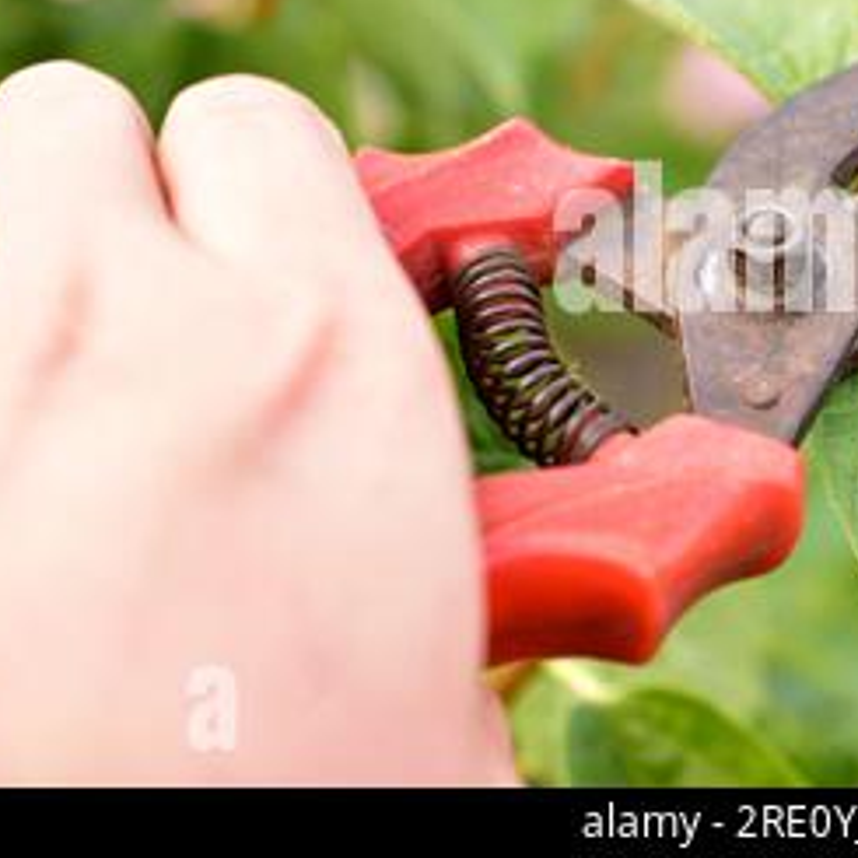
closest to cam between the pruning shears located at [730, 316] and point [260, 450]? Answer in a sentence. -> Between the pruning shears located at [730, 316] and point [260, 450], the one that comes first in depth is point [260, 450].
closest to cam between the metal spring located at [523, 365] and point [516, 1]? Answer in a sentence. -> Between the metal spring located at [523, 365] and point [516, 1], the one that comes first in depth is the metal spring located at [523, 365].
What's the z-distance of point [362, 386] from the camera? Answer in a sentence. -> The distance between the lens and point [362, 386] is 43.7 cm.
